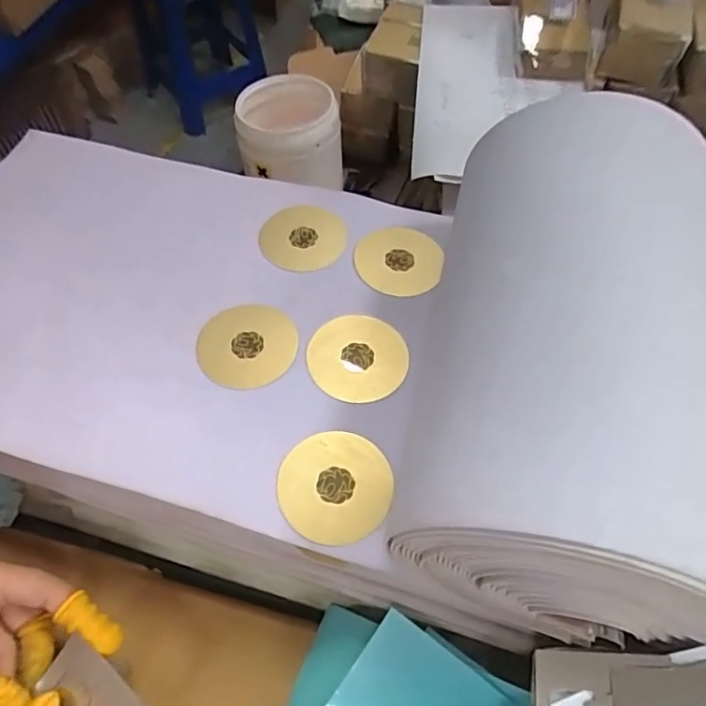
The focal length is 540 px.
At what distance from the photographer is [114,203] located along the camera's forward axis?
0.413m

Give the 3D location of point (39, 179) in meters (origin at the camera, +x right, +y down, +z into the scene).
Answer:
(-0.243, -0.135, 0.417)

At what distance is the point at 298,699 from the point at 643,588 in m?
0.198

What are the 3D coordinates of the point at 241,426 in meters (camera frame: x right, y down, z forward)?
(-0.062, 0.041, 0.293)

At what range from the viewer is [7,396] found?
0.998 feet

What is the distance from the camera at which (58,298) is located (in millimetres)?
349

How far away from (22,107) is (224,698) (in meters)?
1.761

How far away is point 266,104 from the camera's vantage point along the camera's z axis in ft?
1.717

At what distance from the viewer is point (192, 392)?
0.310 m

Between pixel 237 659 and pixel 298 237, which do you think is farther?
pixel 298 237

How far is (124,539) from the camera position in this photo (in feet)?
1.173

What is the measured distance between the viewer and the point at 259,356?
12.55 inches

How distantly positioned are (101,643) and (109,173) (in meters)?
0.336

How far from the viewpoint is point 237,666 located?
0.316 m

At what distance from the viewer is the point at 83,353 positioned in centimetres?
32.0

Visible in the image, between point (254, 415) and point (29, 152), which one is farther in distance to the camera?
point (29, 152)

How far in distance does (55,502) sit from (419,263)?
29.7 centimetres

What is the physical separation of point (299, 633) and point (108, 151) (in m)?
0.387

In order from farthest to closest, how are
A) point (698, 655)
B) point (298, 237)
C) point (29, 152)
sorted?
1. point (29, 152)
2. point (298, 237)
3. point (698, 655)

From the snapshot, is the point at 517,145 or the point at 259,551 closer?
the point at 259,551

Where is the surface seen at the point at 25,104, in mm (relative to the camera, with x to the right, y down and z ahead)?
(-935, -708, 1542)

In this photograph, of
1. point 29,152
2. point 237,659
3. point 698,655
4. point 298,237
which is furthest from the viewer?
point 29,152

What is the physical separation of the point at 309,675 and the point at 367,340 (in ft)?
0.641
